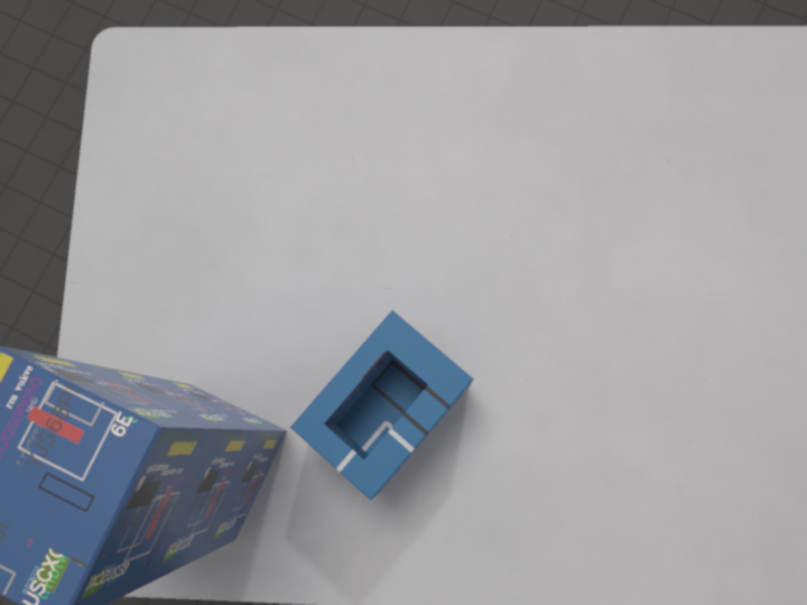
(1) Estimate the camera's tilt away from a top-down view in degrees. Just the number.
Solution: 11
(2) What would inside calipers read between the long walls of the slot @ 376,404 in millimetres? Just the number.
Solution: 21
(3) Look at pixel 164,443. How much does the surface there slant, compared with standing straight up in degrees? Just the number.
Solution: 0
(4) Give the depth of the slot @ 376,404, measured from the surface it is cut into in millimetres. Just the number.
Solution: 33
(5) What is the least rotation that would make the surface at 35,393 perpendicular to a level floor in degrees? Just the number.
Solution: 90
